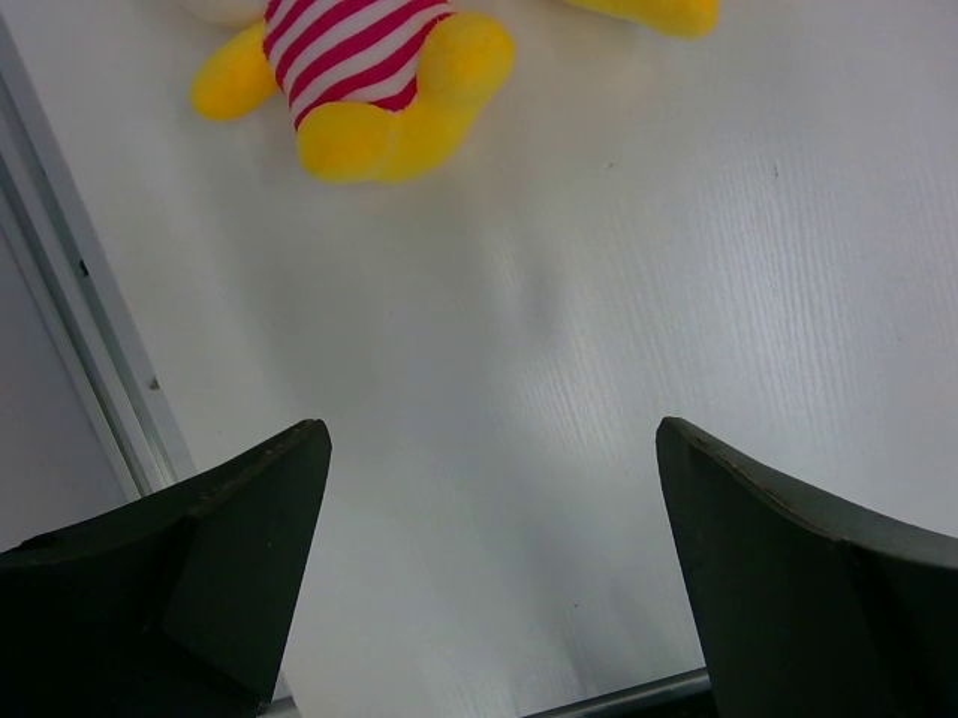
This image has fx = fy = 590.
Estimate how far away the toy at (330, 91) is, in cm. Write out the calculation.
Actual size ≈ 12.8 cm
Opposite edges: (193, 91), (496, 91)
Apparent size = 496 - 193 = 303 px
Distance from the camera = focal length * actual size / apparent size = 590 * 12.8 / 303 = 24.9 cm
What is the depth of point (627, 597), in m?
0.341
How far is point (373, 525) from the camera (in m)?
0.333
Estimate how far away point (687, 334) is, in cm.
31.2
